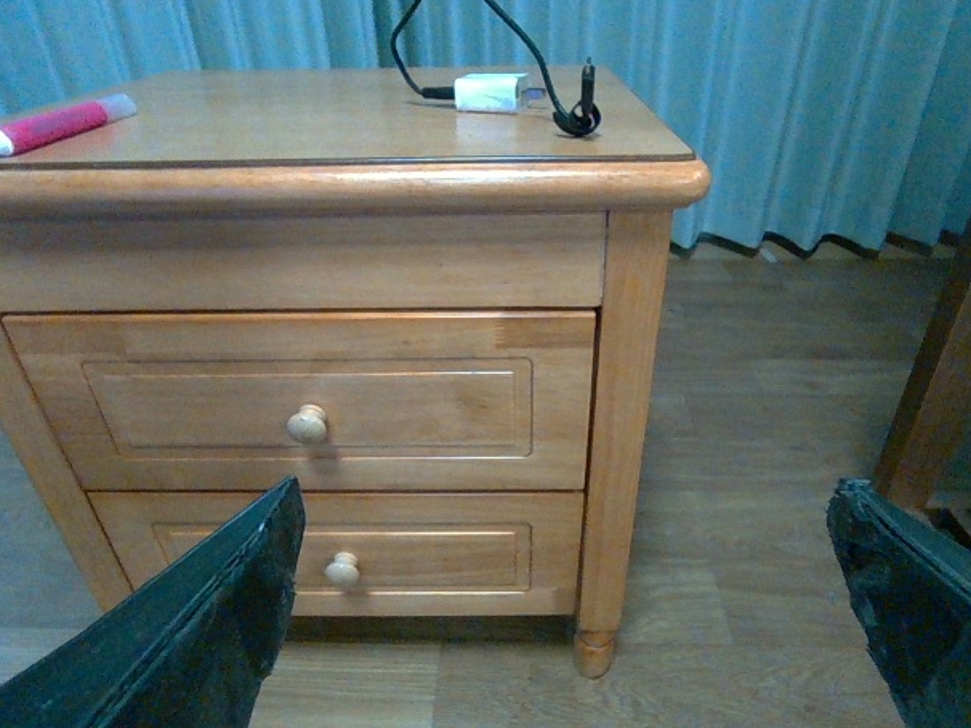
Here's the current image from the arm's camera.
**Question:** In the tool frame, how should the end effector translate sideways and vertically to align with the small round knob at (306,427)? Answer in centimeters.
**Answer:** 13.4 centimeters to the left; 17.8 centimeters down

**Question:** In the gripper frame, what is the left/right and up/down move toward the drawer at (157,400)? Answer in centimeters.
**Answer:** 23.9 centimeters to the left; 17.1 centimeters down

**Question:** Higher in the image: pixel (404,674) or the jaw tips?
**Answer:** the jaw tips

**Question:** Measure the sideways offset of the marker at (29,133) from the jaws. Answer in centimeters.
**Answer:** 28.3 centimeters to the left

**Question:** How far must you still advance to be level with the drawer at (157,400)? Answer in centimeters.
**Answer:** about 27.3 centimeters

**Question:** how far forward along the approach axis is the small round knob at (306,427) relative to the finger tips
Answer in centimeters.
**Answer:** about 25.4 centimeters

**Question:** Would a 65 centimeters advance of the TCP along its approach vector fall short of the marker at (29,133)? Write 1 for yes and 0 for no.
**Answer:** 0

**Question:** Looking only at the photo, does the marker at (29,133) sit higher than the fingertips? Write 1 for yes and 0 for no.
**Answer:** 1

